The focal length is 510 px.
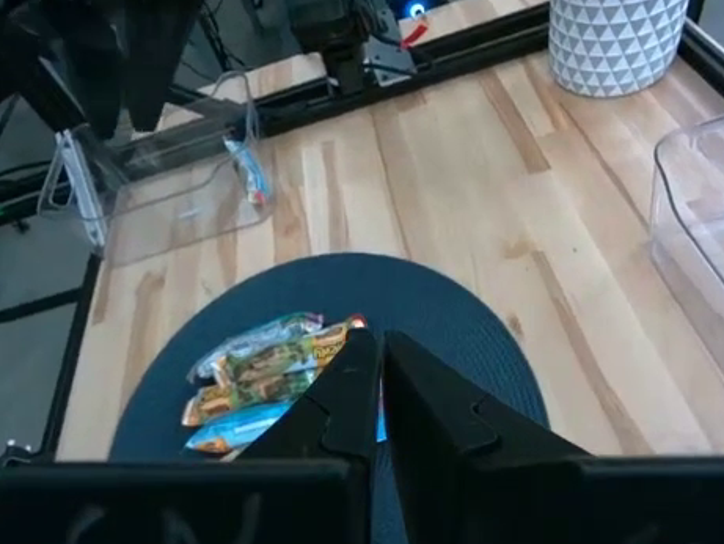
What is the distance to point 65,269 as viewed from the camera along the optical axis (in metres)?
1.958

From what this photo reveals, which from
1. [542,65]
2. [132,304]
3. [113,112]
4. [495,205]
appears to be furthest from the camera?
[542,65]

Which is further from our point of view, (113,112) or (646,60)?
(646,60)

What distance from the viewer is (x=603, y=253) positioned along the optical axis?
0.463 metres

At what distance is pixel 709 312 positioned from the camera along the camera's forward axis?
1.341 ft

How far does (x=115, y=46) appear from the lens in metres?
0.292

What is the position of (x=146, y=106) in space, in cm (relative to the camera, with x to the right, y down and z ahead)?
(-11.3, -8.7, 26.2)

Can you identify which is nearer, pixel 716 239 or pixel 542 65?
pixel 716 239

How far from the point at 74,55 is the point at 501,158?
42.4 cm

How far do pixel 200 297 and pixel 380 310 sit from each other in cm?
20.7

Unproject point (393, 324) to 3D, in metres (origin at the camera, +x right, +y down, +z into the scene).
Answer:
(0.028, 0.048, 0.469)

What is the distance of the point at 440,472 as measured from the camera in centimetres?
6.9

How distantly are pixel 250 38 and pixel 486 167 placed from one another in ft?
7.489

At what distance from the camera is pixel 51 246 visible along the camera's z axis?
207.6cm

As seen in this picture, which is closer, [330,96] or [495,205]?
[495,205]

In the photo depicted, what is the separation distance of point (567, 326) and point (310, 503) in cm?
43.5

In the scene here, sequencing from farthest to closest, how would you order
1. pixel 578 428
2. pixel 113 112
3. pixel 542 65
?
pixel 542 65 > pixel 578 428 > pixel 113 112

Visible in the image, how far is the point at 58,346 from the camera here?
5.603ft

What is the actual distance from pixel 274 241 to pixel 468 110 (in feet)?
0.926

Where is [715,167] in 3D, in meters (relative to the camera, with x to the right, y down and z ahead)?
(0.328, -0.097, 0.486)

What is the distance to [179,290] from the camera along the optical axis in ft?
1.866

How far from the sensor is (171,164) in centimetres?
70.6

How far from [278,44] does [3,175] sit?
1865mm
